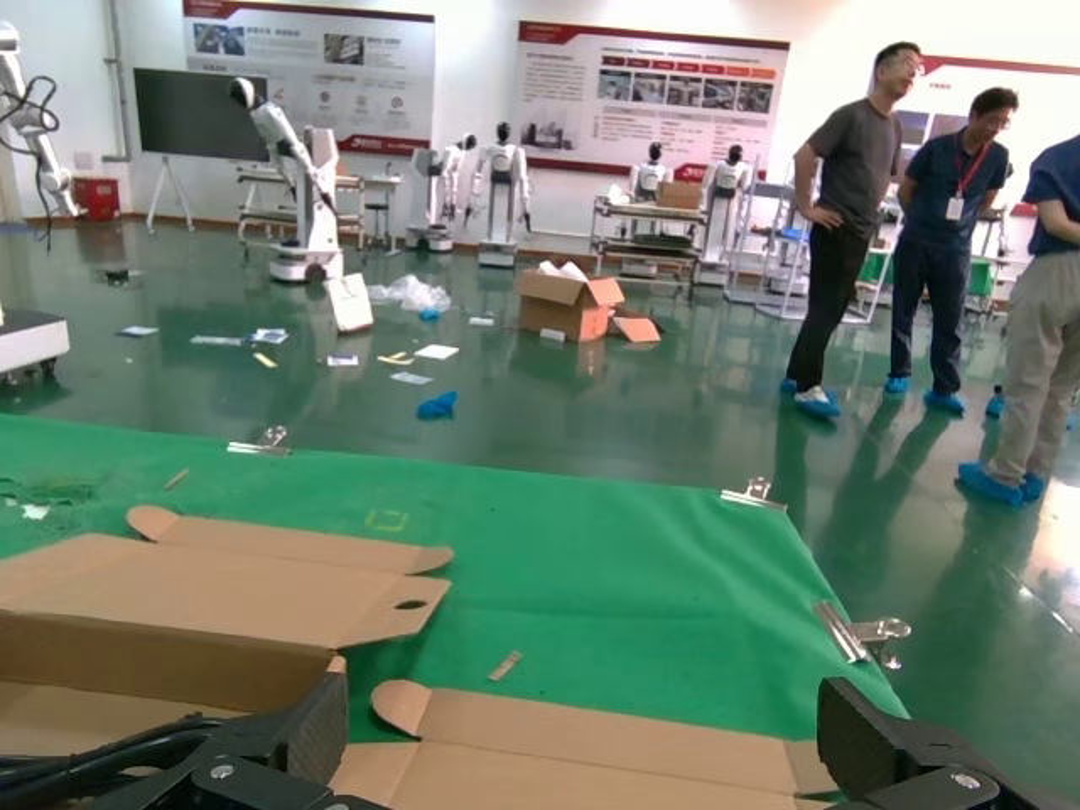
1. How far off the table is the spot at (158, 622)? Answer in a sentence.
Its height is 4.4 cm.
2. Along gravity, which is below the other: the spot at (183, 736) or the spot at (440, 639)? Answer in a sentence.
The spot at (440, 639) is lower.
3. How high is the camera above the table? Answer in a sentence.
It's 33.0 cm up.
